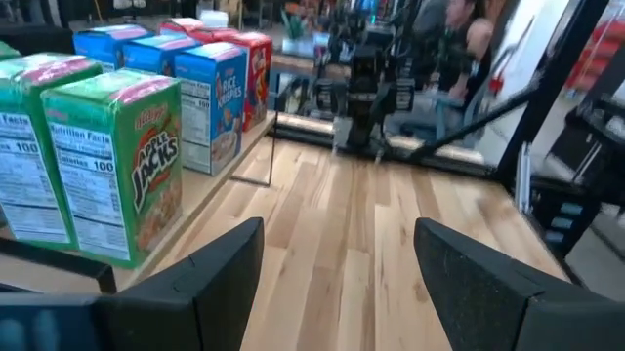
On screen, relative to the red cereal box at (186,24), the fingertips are lower.
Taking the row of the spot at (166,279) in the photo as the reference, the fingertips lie above it.
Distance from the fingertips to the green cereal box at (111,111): 14.2 cm.
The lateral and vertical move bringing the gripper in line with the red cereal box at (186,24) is 18.2 cm to the left and 10.5 cm up.
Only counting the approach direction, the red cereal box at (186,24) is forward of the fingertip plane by 36.5 cm.
